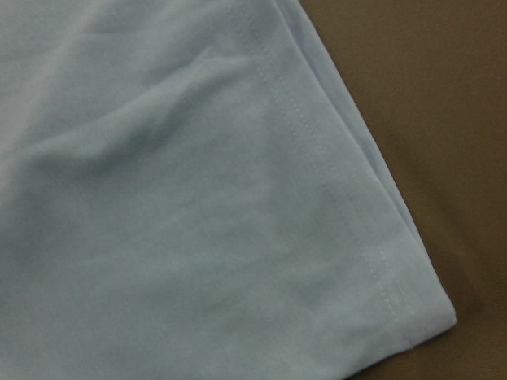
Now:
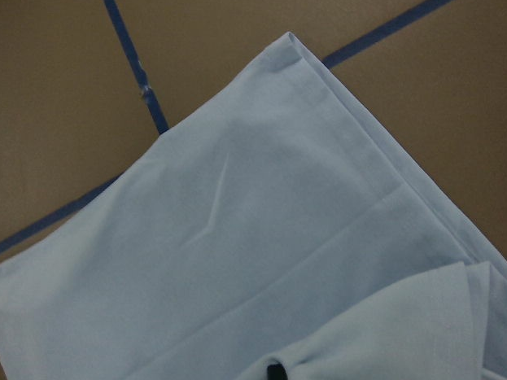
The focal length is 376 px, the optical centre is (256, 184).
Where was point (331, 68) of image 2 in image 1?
out of view
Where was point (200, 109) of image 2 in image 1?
out of view
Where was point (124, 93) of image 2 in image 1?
out of view
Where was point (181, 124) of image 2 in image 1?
out of view
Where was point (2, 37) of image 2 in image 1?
out of view
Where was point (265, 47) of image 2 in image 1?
out of view
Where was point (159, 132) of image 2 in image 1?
out of view
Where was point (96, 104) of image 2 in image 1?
out of view
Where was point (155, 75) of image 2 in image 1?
out of view
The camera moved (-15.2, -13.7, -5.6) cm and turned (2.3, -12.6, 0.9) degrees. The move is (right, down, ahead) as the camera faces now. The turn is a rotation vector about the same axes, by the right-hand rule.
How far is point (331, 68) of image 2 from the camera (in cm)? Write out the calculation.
Same point in image 1: out of view, so can't triangulate
Depth by eye ≈ 27.7 cm
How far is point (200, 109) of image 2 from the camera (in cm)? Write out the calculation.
Same point in image 1: out of view, so can't triangulate
Depth by eye ≈ 30.1 cm
